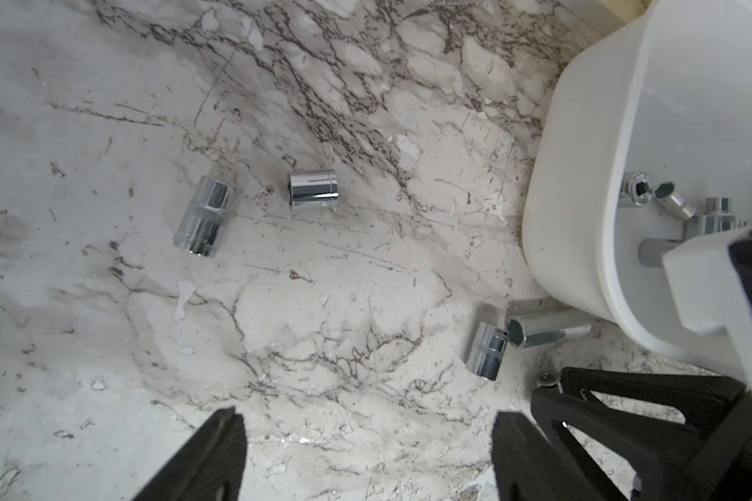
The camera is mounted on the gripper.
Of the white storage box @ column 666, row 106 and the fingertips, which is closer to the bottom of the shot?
the fingertips
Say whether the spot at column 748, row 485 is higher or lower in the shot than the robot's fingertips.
lower
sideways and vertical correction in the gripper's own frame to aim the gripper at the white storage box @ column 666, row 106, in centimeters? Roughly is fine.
right: 20 cm / up: 4 cm
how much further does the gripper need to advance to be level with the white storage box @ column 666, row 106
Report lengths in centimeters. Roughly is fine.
19 cm
